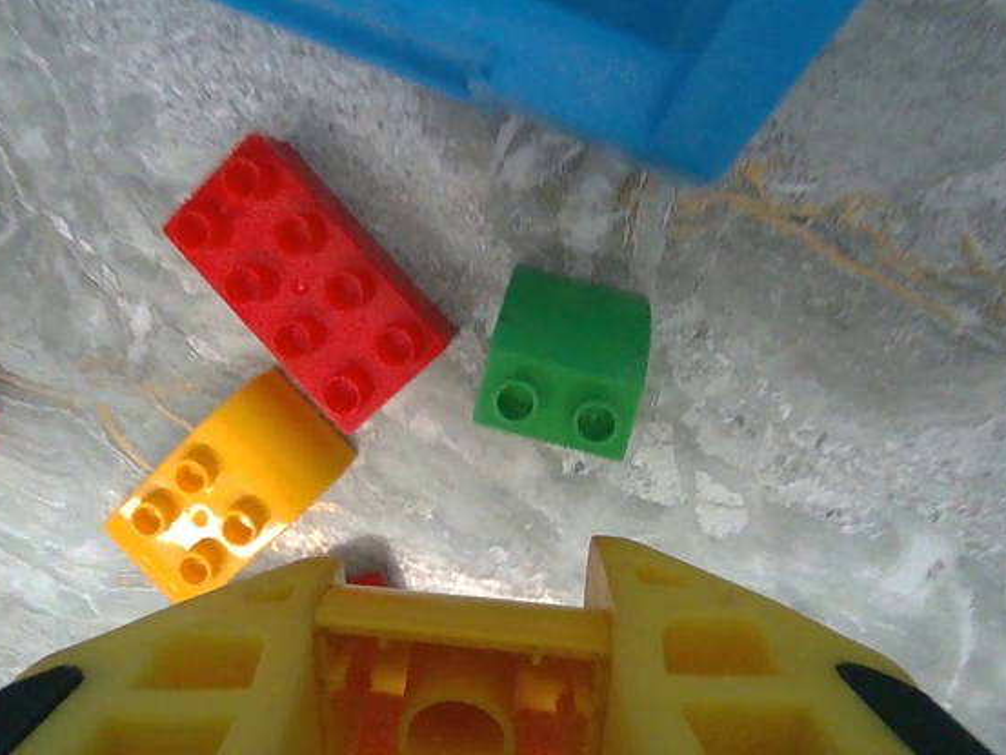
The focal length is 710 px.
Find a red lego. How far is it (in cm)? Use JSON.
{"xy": [310, 304], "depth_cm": 15.8}
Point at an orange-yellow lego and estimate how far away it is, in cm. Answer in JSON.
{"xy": [464, 692], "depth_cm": 7.5}
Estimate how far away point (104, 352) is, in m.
0.187
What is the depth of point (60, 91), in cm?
17.8
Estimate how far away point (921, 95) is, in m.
0.150
